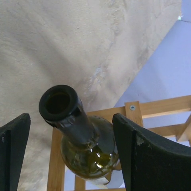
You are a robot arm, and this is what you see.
> left or right of the gripper, the wine bottle @ 88,151?
Right
> How far is the wine rack @ 176,104 displaced sideways from the gripper fingers? A rough figure will do.
5 inches right
> How far must the jaws travel forward to reach the level of the wine rack @ 176,104? A rough figure will do.
~2 inches
